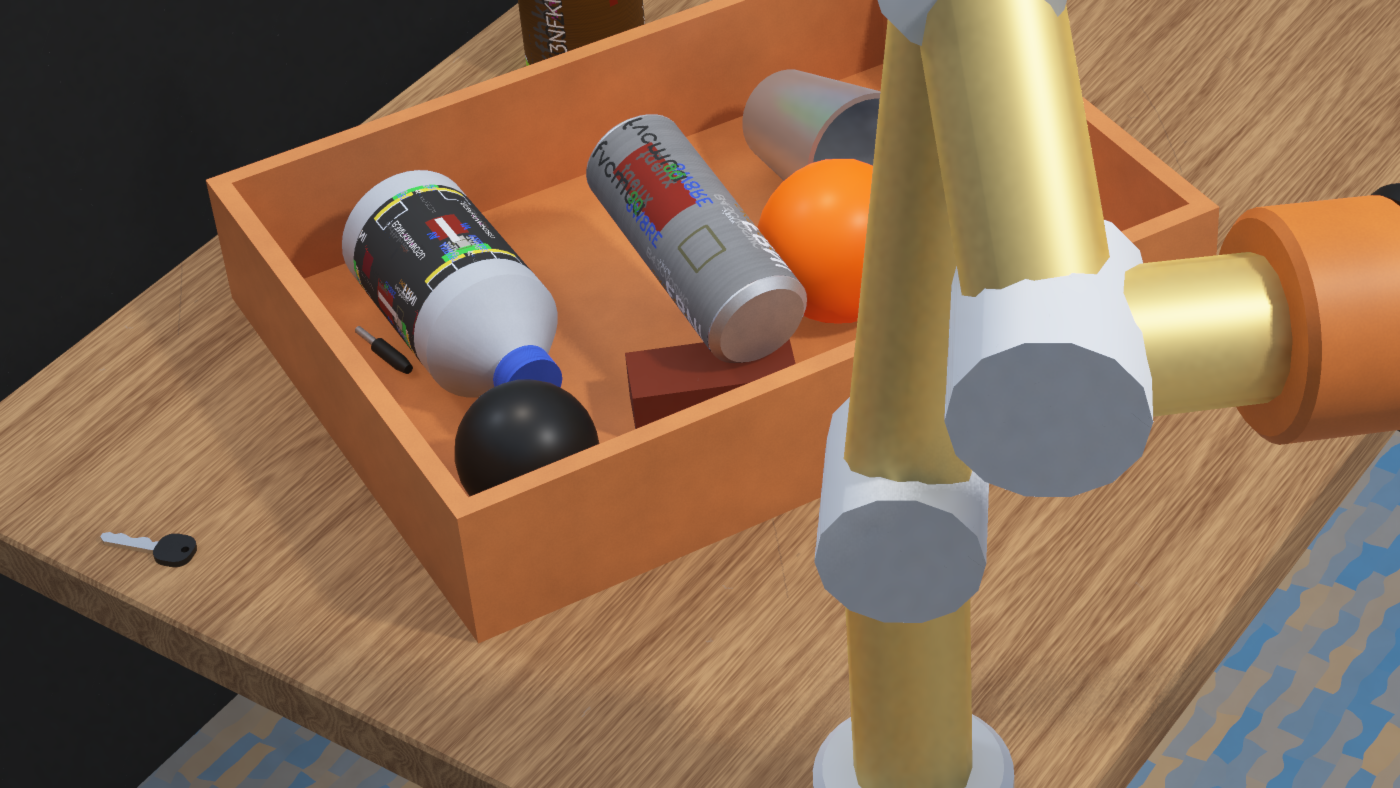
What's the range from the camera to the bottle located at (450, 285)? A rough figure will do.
1.3 m or so.
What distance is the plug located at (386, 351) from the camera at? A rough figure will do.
The depth is 1.4 m.
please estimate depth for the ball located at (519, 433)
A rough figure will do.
1.3 m from the camera.
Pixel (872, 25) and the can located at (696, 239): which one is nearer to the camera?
The can located at (696, 239) is closest.
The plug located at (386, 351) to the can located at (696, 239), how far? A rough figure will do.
The distance is about 0.2 m.
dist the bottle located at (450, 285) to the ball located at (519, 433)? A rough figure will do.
They're about 0.1 m apart.
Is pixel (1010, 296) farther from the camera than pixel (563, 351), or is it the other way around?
Pixel (563, 351), it's more distant.
